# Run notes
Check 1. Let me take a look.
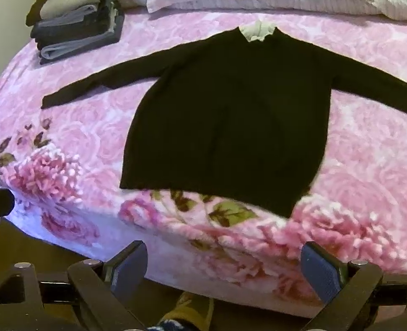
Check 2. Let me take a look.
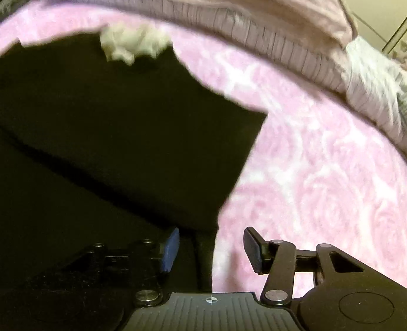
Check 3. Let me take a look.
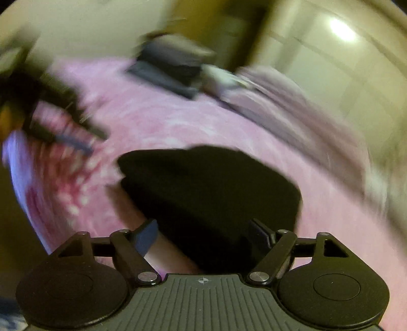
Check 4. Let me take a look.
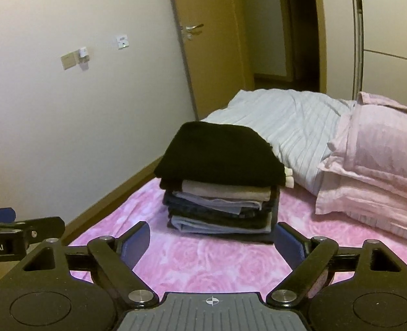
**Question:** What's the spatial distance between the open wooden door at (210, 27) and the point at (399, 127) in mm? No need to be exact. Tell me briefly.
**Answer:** approx 1661 mm

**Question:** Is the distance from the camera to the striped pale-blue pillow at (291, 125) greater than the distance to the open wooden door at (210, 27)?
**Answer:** no

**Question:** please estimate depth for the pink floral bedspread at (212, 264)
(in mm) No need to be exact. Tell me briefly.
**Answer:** Roughly 624 mm.

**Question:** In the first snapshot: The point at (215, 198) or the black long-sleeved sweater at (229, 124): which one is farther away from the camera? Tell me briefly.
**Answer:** The black long-sleeved sweater at (229, 124) sits farther back.

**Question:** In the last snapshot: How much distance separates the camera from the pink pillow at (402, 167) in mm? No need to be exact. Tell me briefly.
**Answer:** 482 mm.

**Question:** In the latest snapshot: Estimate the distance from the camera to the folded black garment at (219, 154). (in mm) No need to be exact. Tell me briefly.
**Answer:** Roughly 612 mm.

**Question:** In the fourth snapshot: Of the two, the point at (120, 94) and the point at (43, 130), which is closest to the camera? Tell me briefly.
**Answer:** The nearer one is the point at (43, 130).

